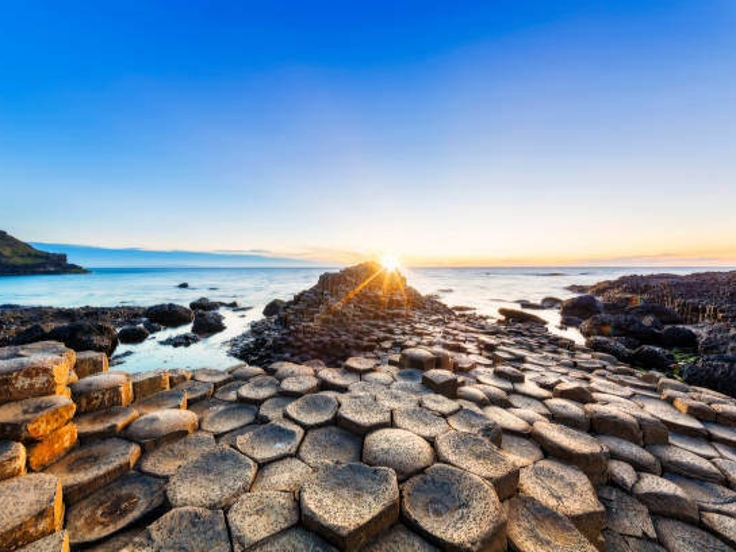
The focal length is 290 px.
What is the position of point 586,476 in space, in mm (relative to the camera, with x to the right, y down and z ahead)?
(1763, 1637, 2323)

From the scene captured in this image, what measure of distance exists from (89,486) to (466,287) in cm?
3553

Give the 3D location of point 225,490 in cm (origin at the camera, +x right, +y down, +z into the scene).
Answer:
(-98, 148, 192)

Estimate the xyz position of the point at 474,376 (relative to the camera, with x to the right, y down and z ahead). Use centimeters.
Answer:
(165, 160, 447)

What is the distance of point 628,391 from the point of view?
4.11 metres

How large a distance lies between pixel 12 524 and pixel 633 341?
12.6 meters

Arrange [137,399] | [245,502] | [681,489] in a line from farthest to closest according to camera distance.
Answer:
[137,399] > [681,489] > [245,502]

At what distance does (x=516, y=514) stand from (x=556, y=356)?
18.4 ft

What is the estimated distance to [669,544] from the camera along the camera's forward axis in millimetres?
1999

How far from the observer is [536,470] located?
2342 mm

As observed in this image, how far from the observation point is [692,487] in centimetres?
247

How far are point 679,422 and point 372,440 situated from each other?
140 inches

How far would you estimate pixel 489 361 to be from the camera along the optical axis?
559cm

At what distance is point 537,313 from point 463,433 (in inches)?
660

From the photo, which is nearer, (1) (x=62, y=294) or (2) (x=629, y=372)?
(2) (x=629, y=372)

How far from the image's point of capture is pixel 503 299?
22846 mm

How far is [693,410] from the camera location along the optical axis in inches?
135

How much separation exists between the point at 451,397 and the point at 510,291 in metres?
29.3

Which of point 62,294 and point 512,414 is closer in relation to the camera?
point 512,414

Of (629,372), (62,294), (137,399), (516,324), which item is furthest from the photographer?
(62,294)

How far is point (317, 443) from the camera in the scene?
251 centimetres

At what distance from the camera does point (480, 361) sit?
219 inches

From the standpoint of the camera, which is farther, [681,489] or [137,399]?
[137,399]
